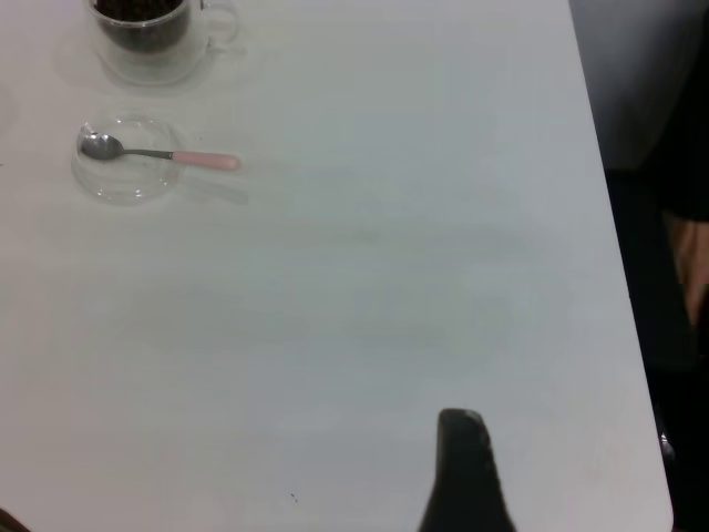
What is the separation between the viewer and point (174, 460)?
0.444 meters

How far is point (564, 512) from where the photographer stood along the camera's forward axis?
1.450ft

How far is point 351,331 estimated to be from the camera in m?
0.494

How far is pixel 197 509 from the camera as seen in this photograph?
43.1 centimetres

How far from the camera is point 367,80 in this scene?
0.610m

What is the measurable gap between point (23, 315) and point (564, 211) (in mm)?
422

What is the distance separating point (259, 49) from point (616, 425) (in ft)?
1.429

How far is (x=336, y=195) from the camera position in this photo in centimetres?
55.0

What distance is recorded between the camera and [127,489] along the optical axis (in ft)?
1.425

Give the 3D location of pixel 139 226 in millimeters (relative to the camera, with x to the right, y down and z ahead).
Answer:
(-163, -35, 526)

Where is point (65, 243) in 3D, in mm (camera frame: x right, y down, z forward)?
(-214, -22, 515)

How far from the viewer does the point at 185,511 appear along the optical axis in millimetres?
430

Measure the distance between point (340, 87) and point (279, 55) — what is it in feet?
0.215

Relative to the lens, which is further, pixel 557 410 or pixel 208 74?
pixel 208 74

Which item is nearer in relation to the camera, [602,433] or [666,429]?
[602,433]

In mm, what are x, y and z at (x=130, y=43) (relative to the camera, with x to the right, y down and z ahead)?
(-182, -190, 565)

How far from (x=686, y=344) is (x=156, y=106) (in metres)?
0.541

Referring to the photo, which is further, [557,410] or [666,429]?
[666,429]

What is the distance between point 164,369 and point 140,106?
24.1 centimetres

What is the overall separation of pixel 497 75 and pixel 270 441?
1.271 ft

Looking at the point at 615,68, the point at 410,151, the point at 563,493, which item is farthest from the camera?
the point at 615,68

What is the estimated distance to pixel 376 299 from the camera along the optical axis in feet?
1.666

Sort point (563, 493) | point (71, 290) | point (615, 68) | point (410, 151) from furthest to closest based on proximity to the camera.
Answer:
point (615, 68), point (410, 151), point (71, 290), point (563, 493)
